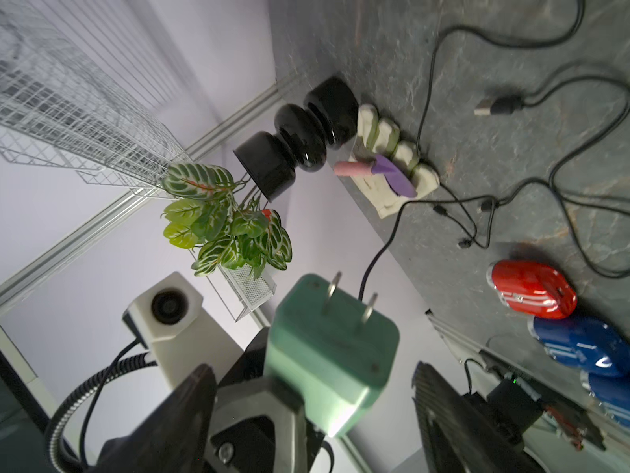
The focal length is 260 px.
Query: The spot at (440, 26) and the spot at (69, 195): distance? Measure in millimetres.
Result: about 732mm
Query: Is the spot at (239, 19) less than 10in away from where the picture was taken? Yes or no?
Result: no
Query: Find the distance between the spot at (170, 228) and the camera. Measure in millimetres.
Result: about 325mm
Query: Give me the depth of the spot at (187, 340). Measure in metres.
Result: about 0.156m
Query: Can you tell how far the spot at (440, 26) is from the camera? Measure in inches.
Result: about 7.9in
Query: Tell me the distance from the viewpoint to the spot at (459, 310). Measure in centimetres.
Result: about 52.7cm
